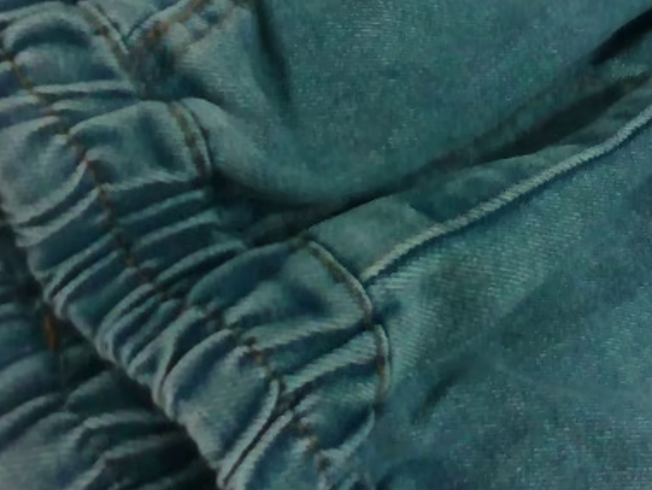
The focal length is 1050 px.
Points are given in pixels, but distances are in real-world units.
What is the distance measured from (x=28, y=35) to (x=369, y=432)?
103mm

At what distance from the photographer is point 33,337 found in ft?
0.647

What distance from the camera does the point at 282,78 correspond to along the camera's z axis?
234 mm

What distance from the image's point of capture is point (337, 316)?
20.7cm

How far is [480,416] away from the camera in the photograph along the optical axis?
0.239 metres

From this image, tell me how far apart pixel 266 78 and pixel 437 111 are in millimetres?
43

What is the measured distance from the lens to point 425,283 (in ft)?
0.723

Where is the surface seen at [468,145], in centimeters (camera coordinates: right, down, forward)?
(3.5, -2.4, 25.3)

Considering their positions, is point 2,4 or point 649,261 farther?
point 649,261

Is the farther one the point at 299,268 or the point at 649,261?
the point at 649,261

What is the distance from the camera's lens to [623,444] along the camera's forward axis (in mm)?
253

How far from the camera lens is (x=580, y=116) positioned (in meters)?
0.273

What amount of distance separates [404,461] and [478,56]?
10.2cm

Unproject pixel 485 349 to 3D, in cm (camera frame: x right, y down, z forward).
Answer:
(3.7, 2.4, 24.5)

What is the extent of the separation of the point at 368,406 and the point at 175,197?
5.6cm

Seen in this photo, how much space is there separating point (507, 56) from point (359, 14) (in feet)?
0.143

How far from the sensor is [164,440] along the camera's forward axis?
0.660 feet

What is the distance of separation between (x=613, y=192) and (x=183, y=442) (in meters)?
0.122

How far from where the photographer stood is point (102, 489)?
0.639ft

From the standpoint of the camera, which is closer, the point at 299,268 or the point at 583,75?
the point at 299,268

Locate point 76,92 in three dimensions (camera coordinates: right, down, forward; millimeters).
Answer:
(-48, -29, 201)
